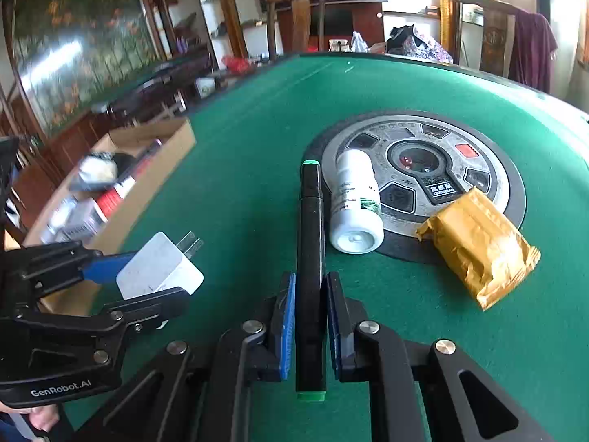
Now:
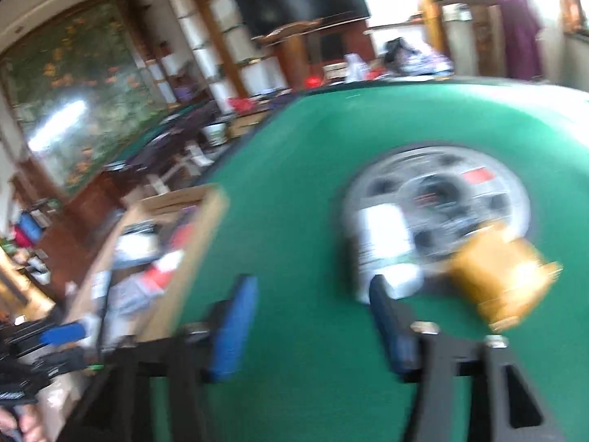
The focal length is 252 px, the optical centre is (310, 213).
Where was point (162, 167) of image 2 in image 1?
[146, 113]
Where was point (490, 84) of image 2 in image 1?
[491, 80]
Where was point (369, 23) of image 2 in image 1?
[383, 7]
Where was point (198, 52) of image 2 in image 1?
[205, 6]
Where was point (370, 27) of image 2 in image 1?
[384, 11]
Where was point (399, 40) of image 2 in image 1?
[410, 27]
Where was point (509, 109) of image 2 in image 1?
[507, 103]
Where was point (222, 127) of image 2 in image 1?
[214, 82]
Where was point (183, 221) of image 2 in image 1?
[145, 155]
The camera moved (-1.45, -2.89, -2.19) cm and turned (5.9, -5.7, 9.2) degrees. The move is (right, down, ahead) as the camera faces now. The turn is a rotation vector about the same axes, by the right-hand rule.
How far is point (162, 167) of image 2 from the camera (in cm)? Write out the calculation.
In image 1: (146, 113)
Lens distortion: too large to triangulate
Depth by eye ≈ 183.9 cm
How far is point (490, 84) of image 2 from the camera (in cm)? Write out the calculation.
In image 1: (491, 80)
Lens distortion: too large to triangulate
Depth by eye ≈ 40.3 cm
